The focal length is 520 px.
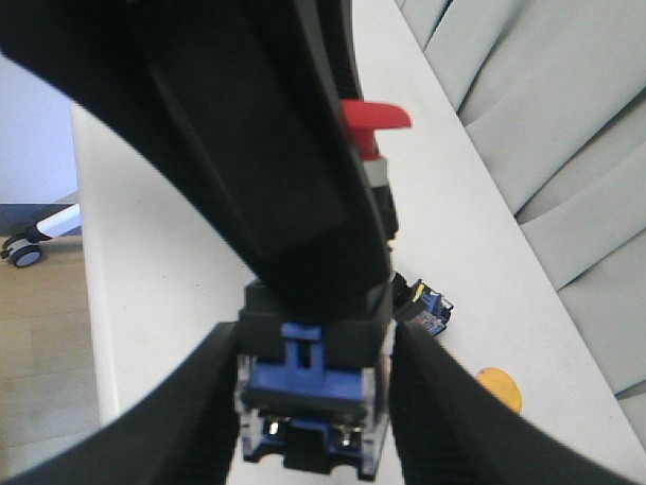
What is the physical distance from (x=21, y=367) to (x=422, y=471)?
1.070 metres

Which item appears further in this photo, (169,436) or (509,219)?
(509,219)

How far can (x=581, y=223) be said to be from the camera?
0.546m

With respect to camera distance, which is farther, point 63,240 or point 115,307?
point 63,240

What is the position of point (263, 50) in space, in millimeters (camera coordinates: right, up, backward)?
(-8, 25, -67)

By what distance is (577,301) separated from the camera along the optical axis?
22.38 inches

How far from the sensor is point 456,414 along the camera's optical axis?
7.8 cm

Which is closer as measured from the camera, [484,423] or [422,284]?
[484,423]

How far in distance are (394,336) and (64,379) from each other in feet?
3.411

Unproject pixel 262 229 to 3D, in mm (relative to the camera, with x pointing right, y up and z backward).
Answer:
(-9, 2, -82)

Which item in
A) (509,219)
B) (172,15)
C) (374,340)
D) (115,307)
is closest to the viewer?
(172,15)

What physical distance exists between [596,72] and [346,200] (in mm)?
492

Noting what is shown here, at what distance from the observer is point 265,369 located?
10.3cm

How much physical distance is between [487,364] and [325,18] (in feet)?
1.409

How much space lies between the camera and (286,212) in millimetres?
80

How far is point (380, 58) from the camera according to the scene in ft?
2.241

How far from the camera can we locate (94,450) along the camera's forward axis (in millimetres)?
66

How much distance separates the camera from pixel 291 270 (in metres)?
0.088

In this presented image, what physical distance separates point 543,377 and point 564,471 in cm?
49.1

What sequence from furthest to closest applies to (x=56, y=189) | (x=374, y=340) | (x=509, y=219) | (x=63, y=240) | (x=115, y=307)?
(x=63, y=240), (x=56, y=189), (x=509, y=219), (x=115, y=307), (x=374, y=340)

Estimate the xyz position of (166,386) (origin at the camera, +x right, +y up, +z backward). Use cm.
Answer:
(-2.5, -2.3, -8.4)

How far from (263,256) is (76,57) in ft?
0.126

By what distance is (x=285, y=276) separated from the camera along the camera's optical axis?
0.294ft
